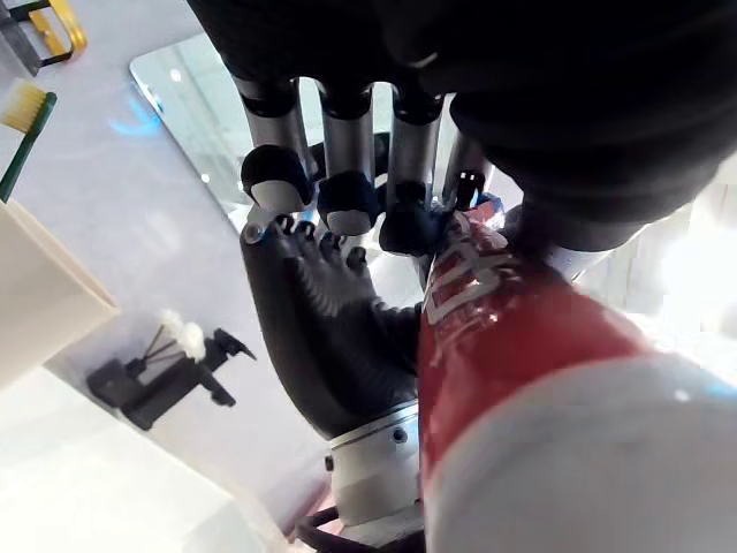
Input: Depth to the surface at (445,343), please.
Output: Approximately 88 millimeters.
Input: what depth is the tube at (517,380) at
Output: Approximately 68 millimeters.
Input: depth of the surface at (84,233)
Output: Approximately 686 millimeters.
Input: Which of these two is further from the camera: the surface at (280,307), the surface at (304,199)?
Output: The surface at (280,307).
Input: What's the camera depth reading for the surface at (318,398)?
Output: Approximately 165 millimeters.
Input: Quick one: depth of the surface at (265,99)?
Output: Approximately 95 millimeters.
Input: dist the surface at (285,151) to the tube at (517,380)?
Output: Approximately 94 millimeters.
